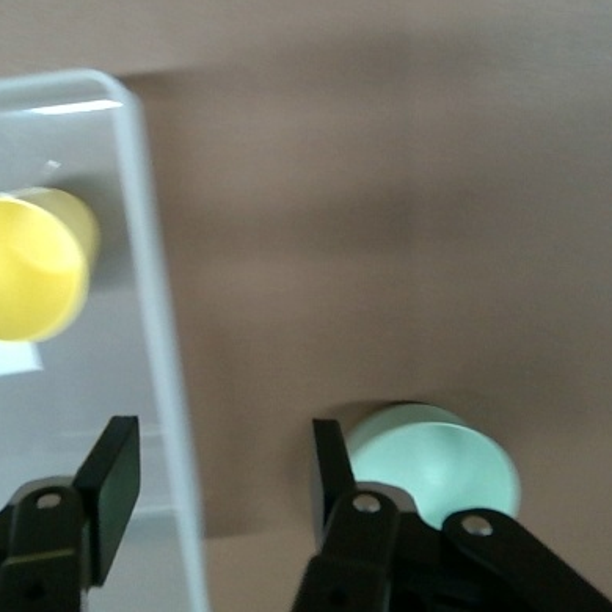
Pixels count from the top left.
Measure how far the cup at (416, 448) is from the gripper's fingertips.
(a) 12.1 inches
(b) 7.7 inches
(a) 12.1 inches
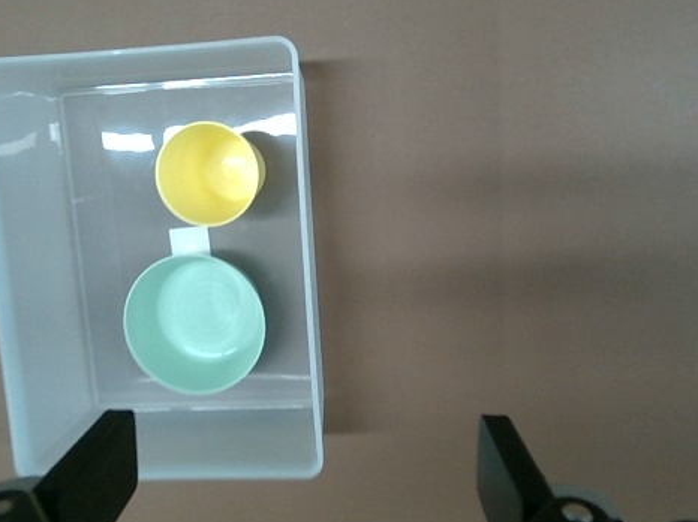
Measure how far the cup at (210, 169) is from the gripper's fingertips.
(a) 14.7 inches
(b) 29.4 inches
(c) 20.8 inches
(a) 14.7 inches
